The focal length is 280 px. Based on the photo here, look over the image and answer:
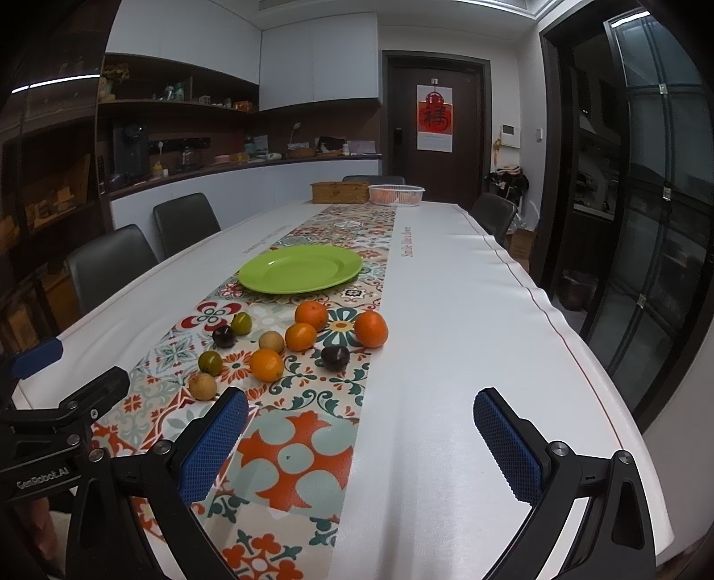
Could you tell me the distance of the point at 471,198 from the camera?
7.677 ft

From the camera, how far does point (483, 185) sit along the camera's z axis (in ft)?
7.055

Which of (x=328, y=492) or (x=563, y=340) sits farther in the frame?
(x=563, y=340)

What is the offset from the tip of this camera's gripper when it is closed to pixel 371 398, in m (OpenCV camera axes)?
(0.008, 0.046, 0.109)

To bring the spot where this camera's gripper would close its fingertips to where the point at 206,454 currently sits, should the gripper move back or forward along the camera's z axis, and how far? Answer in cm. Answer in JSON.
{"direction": "back", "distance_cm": 6.1}

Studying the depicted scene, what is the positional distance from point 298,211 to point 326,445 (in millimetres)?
1035

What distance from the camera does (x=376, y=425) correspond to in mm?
213

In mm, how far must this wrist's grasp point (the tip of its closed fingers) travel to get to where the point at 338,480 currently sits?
97

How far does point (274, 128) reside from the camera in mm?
2080

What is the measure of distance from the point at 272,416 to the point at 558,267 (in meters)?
2.202

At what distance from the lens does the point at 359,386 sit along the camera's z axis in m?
0.252

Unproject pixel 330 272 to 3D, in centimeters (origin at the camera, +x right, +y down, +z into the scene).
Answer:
(-5.4, -5.9, 47.1)

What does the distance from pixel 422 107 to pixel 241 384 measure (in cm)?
267.6

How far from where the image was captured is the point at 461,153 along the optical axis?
2.151m

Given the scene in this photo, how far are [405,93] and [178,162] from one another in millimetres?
2008

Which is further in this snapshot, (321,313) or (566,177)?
(566,177)

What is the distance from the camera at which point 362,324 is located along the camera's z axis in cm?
28.8

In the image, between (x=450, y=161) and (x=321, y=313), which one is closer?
(x=321, y=313)

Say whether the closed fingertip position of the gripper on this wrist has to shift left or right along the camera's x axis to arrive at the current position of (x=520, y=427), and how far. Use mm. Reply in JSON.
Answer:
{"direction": "right", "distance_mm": 53}

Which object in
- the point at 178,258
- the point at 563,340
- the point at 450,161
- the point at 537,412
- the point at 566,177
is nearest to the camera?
the point at 537,412

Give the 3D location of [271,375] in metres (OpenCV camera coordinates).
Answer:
(-0.084, 0.064, 0.243)

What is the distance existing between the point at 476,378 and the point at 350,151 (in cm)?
233.1

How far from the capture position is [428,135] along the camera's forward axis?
2.127 meters

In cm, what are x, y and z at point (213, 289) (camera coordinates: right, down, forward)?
(-26.2, -3.1, 43.8)

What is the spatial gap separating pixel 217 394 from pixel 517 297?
45.0cm

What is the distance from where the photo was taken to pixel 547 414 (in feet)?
0.673

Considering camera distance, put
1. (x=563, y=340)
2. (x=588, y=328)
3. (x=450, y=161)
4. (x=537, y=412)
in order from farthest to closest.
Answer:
(x=450, y=161), (x=588, y=328), (x=563, y=340), (x=537, y=412)
